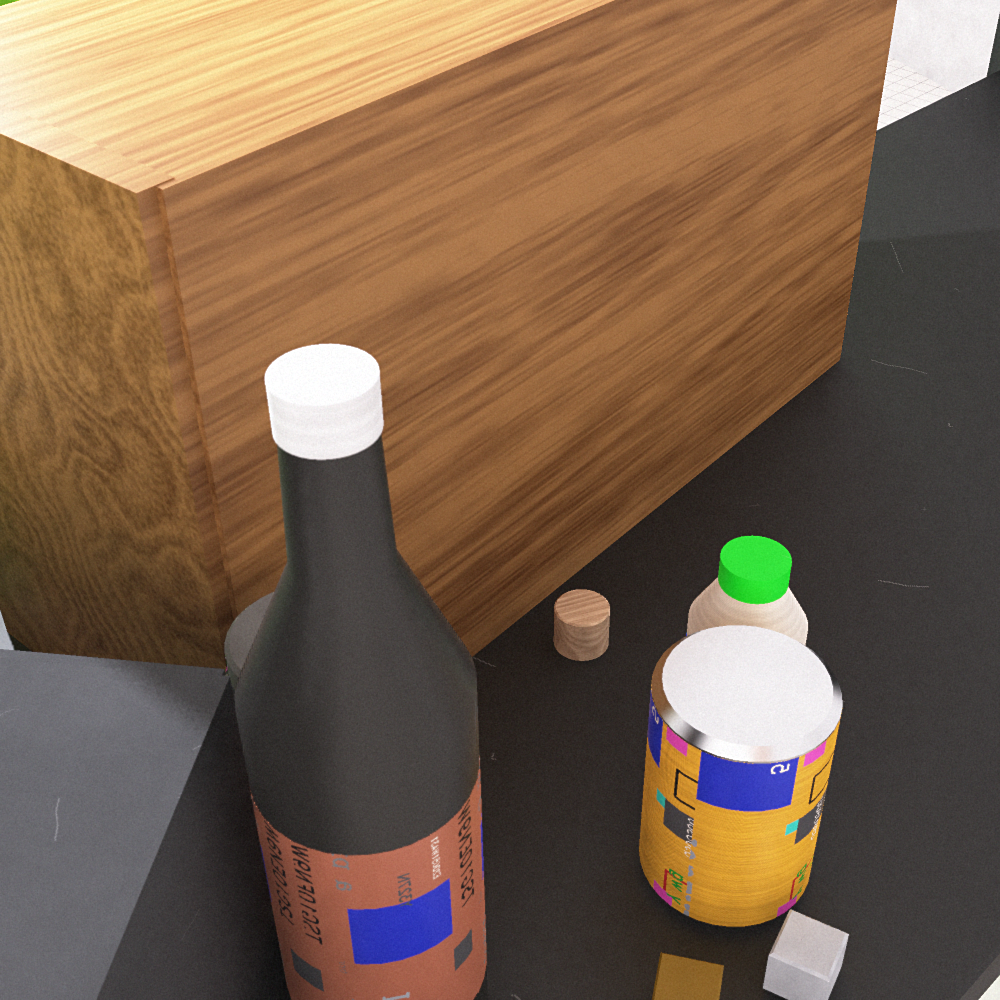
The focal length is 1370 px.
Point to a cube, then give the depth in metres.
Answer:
[805, 959], 0.536 metres

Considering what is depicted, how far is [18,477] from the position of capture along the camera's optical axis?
614 mm

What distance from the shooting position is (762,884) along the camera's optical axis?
1.822ft

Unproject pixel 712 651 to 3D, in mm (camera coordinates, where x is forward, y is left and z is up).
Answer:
(550, -85, -61)

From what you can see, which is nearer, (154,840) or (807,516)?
(154,840)

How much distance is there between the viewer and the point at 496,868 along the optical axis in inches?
23.70

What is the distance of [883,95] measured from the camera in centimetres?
359.5

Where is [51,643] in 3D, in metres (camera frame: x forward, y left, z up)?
(0.690, 0.225, -0.072)

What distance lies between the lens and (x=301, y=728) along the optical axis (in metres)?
0.40

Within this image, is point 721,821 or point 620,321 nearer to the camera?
point 721,821

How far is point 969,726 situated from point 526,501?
241mm

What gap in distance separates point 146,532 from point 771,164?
0.40 metres

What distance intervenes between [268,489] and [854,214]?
478 millimetres

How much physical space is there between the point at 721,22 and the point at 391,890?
0.43 metres

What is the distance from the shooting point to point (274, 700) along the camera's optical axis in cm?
40.4

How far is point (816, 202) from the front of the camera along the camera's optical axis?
2.646 feet

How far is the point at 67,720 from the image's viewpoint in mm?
445

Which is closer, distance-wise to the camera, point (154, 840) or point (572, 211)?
point (154, 840)

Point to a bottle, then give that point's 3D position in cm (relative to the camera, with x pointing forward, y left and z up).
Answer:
(359, 719), at (39.8, 4.1, -6.4)
